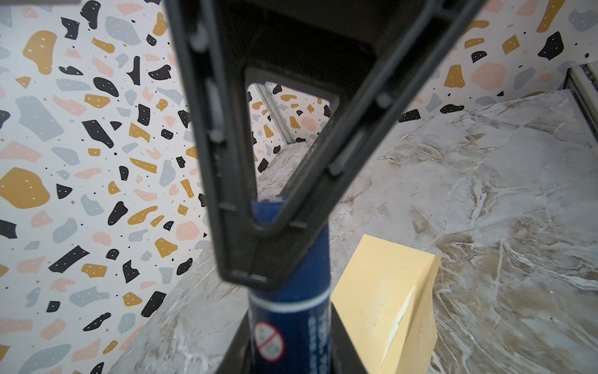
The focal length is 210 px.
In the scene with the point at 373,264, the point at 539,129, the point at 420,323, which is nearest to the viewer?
the point at 420,323

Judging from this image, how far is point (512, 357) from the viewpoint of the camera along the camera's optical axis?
0.200m

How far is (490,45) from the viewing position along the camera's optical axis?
0.447 m

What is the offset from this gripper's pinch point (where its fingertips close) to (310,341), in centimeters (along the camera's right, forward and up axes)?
(0.5, -3.7, 1.4)

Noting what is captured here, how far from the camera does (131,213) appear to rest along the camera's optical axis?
48.5 centimetres

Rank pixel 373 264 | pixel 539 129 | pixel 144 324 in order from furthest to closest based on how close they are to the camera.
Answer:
pixel 144 324
pixel 539 129
pixel 373 264

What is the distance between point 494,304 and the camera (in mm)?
232

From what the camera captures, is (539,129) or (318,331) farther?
(539,129)

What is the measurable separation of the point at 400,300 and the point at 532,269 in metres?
0.146

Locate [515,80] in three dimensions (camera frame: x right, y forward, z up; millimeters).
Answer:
(488, 463, 241)

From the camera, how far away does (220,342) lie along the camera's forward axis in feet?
1.175

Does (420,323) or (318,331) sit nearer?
(318,331)

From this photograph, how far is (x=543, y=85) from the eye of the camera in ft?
1.467

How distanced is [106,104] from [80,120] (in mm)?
59

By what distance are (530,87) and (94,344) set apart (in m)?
1.066

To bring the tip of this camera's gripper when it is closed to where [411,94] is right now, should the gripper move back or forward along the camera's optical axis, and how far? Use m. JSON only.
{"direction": "back", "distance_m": 0.053}

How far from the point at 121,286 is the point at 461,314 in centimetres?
62.9

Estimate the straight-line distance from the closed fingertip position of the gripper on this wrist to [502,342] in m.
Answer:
0.255

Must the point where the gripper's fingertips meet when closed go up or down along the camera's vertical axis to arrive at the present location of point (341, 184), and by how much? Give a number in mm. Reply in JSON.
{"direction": "up", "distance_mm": 53}

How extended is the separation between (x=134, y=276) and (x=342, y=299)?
0.481m

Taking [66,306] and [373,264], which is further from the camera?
[66,306]

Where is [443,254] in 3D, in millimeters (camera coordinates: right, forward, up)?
(206, 291, -74)

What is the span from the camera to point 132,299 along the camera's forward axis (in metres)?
0.485

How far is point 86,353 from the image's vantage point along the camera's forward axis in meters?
0.424

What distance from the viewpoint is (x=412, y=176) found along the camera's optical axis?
1.351 feet

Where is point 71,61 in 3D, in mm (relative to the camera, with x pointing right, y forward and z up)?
(-439, 411, 250)
